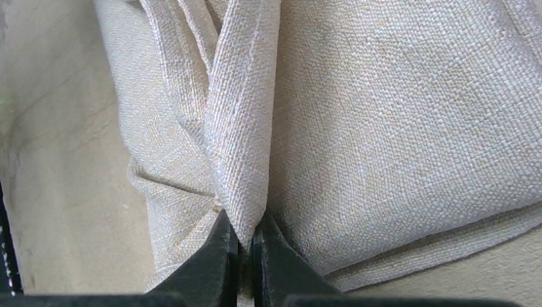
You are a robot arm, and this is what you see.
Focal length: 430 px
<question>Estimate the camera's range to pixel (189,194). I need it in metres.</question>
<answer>About 0.165m</answer>
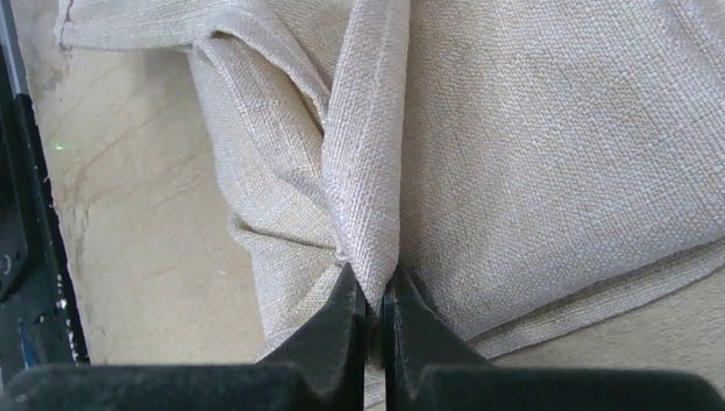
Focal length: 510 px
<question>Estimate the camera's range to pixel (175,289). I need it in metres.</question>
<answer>About 0.235m</answer>
